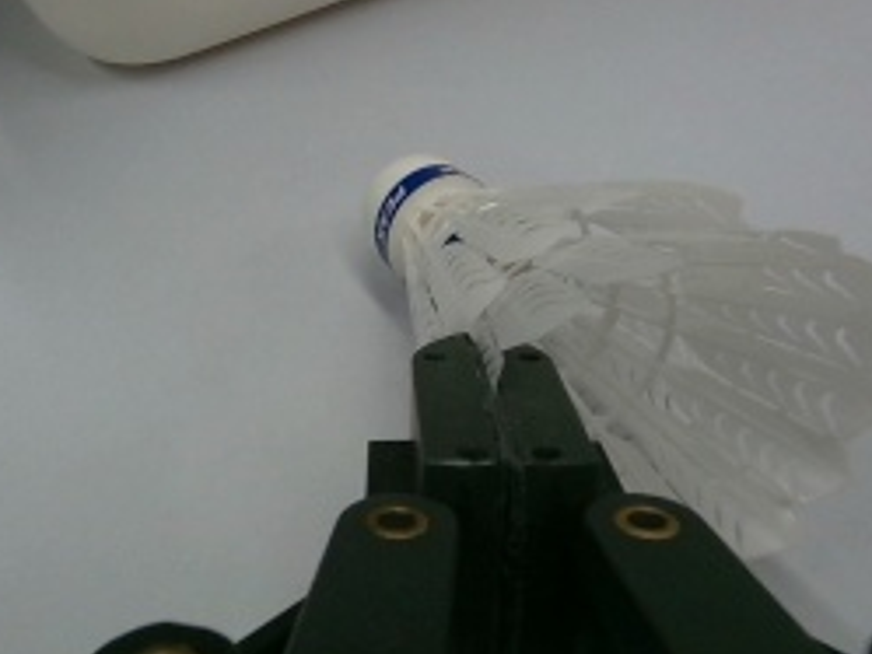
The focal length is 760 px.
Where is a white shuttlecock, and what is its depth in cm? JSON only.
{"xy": [716, 333], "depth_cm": 12.1}
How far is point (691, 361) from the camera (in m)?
0.124
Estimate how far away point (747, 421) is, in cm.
12.1
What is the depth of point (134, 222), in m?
0.190
